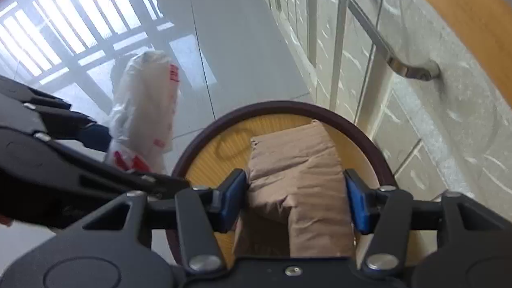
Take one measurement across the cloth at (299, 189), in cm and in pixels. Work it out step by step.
Real size ≈ 4.0 cm
Endpoints: (249, 189), (345, 189)
Size in pixels = 345 - 249 = 96 px
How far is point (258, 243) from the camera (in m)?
0.11
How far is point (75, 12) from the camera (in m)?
0.95
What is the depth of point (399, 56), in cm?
21.9
